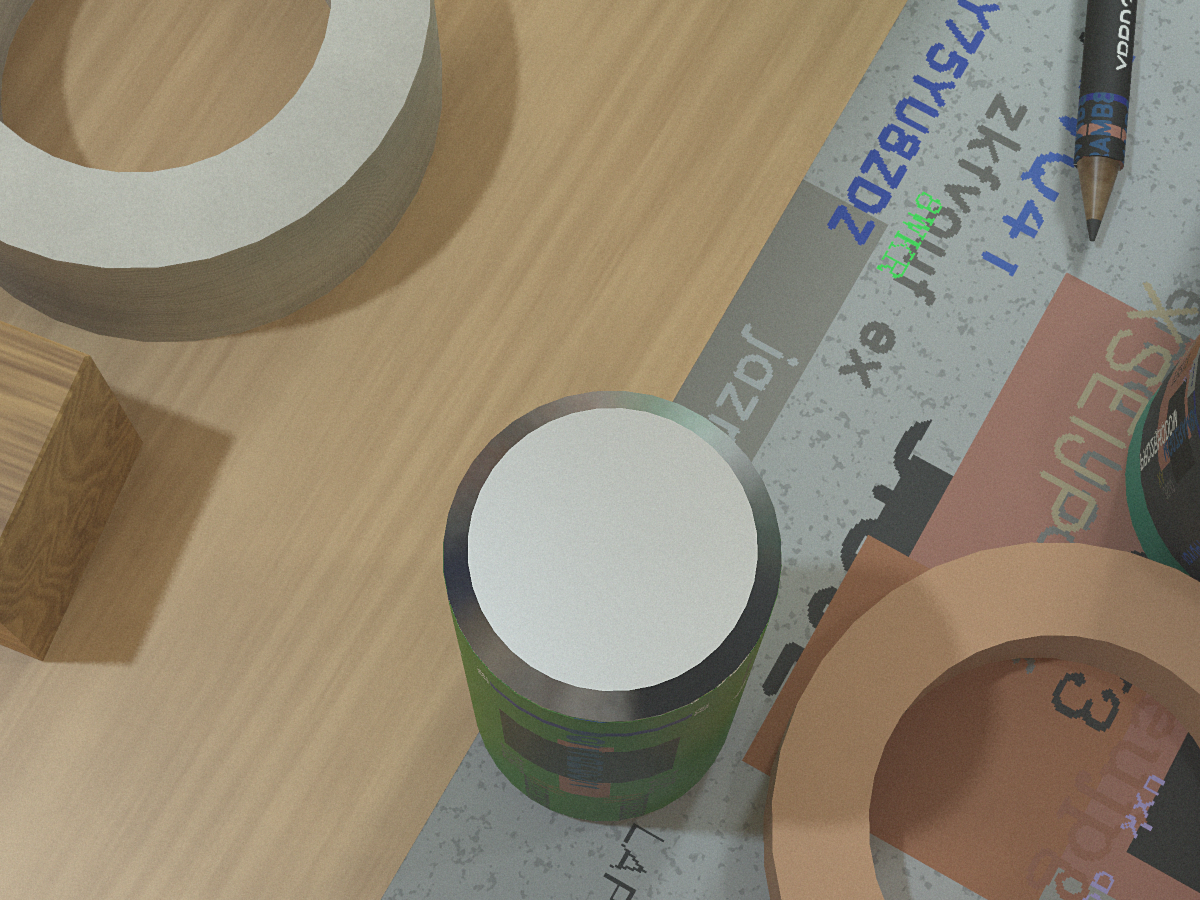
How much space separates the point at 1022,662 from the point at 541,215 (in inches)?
5.46

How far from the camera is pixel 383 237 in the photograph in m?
0.557

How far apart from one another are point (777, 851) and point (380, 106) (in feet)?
0.541

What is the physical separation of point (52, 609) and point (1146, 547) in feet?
0.735

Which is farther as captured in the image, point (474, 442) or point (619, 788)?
point (474, 442)

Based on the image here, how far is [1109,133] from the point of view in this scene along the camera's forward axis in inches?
21.90

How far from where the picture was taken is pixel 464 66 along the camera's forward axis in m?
0.570

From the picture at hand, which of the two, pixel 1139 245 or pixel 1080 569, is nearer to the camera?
pixel 1080 569

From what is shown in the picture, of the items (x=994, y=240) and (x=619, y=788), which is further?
(x=994, y=240)

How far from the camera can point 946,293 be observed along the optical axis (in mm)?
558

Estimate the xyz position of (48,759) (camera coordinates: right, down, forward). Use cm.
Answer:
(-11.2, 6.3, 53.0)

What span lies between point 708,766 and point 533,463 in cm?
12.9

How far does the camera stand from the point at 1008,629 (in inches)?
20.26

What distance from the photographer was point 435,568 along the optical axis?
21.30 inches

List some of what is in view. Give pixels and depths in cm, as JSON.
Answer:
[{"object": "can", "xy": [609, 598], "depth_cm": 40.3}]

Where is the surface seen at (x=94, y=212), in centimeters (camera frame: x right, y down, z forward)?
(-9.8, -4.6, 51.0)

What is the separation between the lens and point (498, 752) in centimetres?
49.8

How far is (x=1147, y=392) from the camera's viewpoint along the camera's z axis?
55.3 cm
